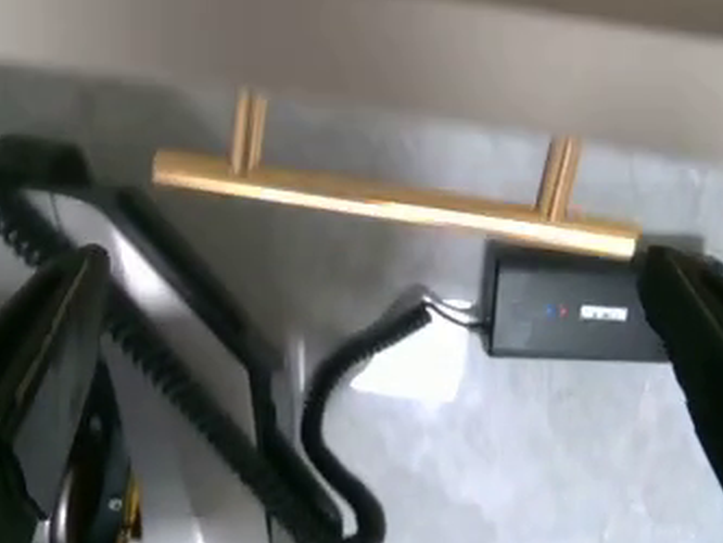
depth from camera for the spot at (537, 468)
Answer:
Its depth is about 721 millimetres.
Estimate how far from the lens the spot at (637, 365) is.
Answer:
Its depth is about 698 millimetres.
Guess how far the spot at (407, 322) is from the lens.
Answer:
Roughly 685 millimetres.
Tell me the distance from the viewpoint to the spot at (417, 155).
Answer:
Maybe 651 millimetres.
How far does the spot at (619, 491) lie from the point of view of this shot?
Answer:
It's roughly 729 millimetres from the lens.
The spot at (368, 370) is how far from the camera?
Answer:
Its depth is about 695 millimetres.
